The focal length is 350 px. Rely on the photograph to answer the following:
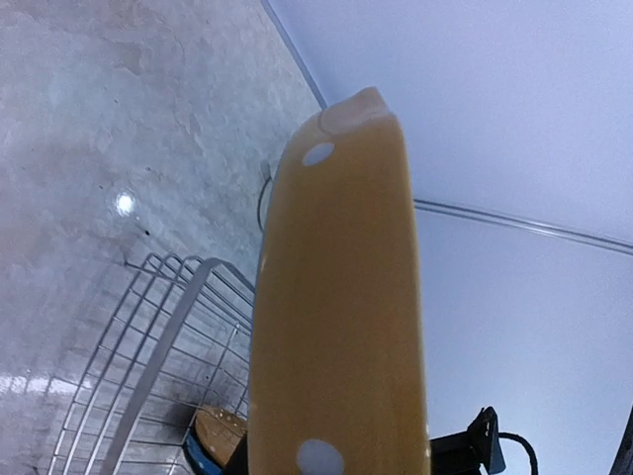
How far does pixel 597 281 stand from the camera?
76.3cm

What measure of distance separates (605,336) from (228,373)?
3.161ft

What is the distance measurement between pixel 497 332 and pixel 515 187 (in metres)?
0.386

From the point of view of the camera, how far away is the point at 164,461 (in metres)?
0.385

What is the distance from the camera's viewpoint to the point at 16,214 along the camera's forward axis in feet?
0.624

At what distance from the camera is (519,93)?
1.422 ft

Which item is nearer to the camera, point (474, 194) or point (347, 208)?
point (347, 208)

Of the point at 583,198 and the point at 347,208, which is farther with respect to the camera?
the point at 583,198

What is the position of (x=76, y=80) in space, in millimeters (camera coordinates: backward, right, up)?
(-210, -189, 124)

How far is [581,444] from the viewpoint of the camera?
2.124 ft

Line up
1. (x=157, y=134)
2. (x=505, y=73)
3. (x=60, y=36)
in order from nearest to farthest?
(x=60, y=36) < (x=157, y=134) < (x=505, y=73)

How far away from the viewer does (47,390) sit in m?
0.226

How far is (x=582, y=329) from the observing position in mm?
747

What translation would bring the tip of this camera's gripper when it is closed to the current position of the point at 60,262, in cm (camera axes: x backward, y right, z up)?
(-14.0, -21.3, 3.1)

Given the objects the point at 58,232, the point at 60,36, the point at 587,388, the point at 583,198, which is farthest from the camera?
the point at 587,388

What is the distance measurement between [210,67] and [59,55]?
0.178 meters

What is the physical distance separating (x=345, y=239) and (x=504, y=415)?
96.0 centimetres

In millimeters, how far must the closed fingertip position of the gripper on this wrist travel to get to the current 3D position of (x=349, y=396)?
37

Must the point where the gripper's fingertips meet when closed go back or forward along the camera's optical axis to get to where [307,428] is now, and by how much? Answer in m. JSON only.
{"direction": "back", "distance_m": 0.030}

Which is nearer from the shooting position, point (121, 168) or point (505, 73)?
point (121, 168)

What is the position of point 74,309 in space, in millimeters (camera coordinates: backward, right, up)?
(-251, -213, -62)

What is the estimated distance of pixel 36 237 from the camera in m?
0.209

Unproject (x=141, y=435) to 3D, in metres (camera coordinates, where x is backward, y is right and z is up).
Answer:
(-0.342, -0.214, -0.241)

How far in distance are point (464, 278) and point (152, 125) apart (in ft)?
2.805

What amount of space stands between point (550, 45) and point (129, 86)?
47.4cm

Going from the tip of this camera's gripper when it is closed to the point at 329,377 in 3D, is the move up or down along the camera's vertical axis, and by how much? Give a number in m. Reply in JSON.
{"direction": "up", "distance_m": 0.022}

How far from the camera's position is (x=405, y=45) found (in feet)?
1.402
